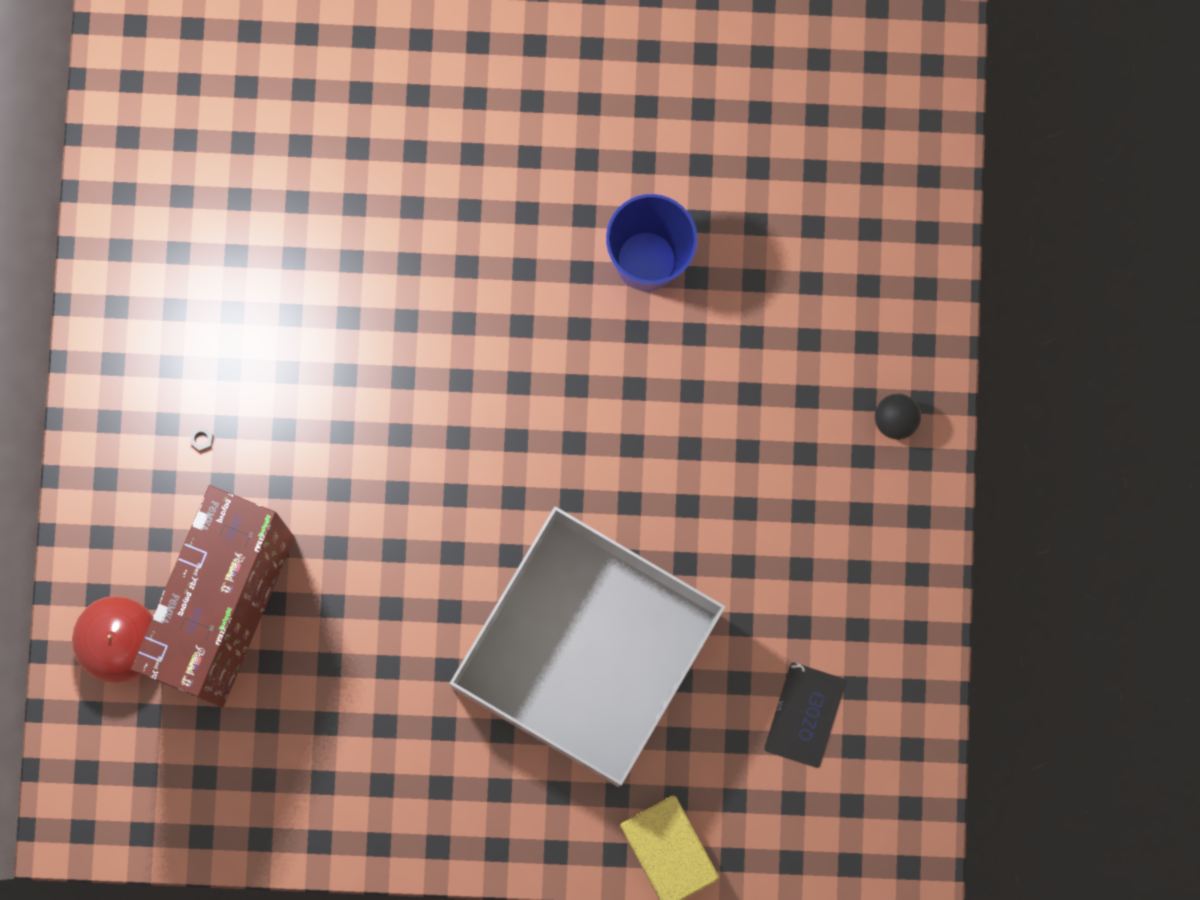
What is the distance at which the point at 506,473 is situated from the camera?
2716 mm

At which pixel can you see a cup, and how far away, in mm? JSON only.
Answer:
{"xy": [650, 241], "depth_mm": 2743}

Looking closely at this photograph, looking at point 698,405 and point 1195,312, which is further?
point 1195,312

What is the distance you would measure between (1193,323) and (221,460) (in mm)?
1464

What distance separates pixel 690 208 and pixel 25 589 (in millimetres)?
857

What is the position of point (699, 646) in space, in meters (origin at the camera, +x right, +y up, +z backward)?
(0.088, -0.175, -2.611)

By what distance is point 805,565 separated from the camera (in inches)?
106.79

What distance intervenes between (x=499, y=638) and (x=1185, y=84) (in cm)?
146.0

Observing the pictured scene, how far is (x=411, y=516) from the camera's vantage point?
8.884ft

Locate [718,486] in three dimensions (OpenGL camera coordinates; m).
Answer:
(0.110, -0.034, -2.720)

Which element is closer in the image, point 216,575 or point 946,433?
point 216,575

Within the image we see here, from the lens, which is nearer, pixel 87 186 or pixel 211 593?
pixel 211 593

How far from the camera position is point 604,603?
270.0 centimetres

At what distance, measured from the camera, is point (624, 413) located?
8.943 feet

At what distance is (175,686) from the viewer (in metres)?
2.47

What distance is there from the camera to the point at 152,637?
247.1 centimetres

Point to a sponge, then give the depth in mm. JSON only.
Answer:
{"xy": [669, 851], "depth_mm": 2642}

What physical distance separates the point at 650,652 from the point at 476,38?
601 millimetres

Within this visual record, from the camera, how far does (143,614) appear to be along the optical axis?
8.645 ft
